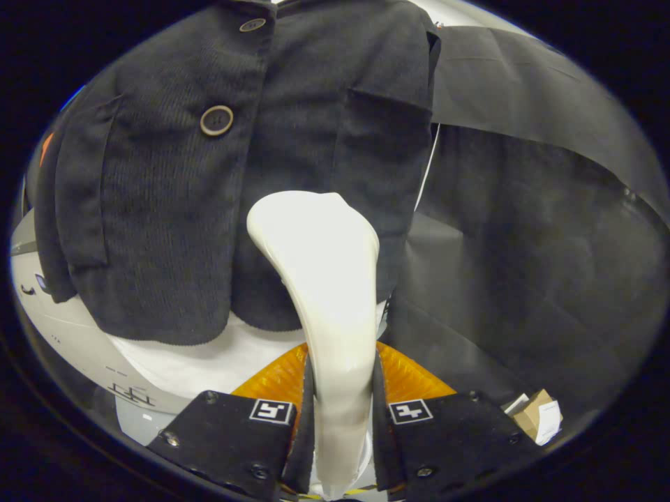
1. I need to know: is point 367,367 over 0.2 metres from the camera?
nope
2. what is distance of point 319,392 to the camera
In meters, please.
0.094 metres
3. If I'm looking through this camera, how far away is point 332,405, in meters?
0.090 metres
4. Tell me how far into the scene point 271,384 sits, measured from the camera. In meters, please.
0.086 metres
5. quick check: point 324,344 or point 459,123 closer to cam?
point 324,344
6. Not the pixel distance, the real one: how far is point 459,123 from point 271,384, in meters?
0.687 metres
7. I'd like the distance from the camera to point 492,164. In meters, please.
0.398 metres
